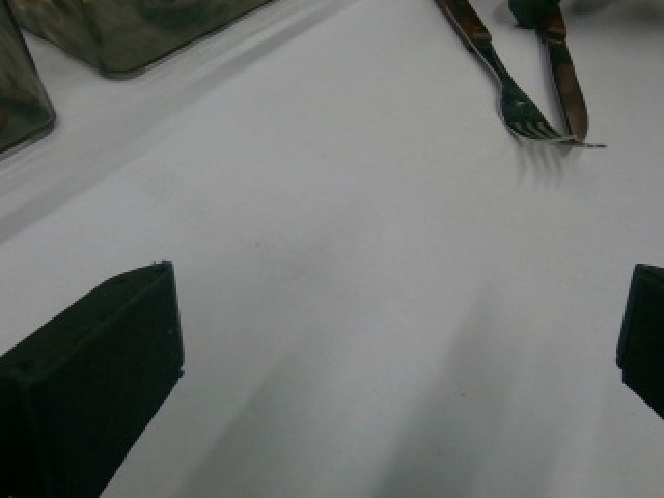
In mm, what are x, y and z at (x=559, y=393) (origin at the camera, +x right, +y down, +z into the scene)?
(72, 45, 137)

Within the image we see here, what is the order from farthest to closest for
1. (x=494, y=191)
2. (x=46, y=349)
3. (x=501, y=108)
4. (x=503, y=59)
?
(x=503, y=59)
(x=501, y=108)
(x=494, y=191)
(x=46, y=349)

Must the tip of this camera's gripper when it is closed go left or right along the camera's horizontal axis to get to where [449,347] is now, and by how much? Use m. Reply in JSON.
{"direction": "right", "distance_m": 0.021}

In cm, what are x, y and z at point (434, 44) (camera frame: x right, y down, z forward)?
(5.9, -11.6, 25.2)

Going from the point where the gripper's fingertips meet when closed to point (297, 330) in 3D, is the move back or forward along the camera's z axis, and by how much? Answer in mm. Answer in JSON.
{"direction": "forward", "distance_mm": 28}

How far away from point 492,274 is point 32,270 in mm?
151

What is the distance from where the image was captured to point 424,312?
14.9 cm

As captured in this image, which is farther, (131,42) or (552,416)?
(131,42)

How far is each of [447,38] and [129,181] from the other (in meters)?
0.193

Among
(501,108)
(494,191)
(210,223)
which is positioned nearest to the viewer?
(210,223)

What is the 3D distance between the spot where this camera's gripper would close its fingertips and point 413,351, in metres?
0.038

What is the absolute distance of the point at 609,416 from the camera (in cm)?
13.4

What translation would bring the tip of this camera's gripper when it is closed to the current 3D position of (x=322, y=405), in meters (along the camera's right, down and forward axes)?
(-0.019, 0.037, 0.015)

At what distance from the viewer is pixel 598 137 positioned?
0.718 ft

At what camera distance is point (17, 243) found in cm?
14.7

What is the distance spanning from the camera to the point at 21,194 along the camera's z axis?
15.9 centimetres

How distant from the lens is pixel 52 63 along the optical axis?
0.201 meters

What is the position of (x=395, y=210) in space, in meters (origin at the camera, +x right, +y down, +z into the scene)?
(0.025, -0.015, 0.174)

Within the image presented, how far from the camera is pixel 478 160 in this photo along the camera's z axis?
7.76 inches

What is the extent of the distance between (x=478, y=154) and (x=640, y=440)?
12.6 cm

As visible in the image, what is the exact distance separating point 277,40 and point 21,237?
152mm

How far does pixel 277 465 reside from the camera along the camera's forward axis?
0.117m

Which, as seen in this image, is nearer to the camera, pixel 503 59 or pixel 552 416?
pixel 552 416

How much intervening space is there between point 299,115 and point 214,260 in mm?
83

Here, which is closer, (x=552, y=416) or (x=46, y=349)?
(x=46, y=349)

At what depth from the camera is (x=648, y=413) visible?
13.5 cm

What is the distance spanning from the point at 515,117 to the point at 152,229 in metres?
0.169
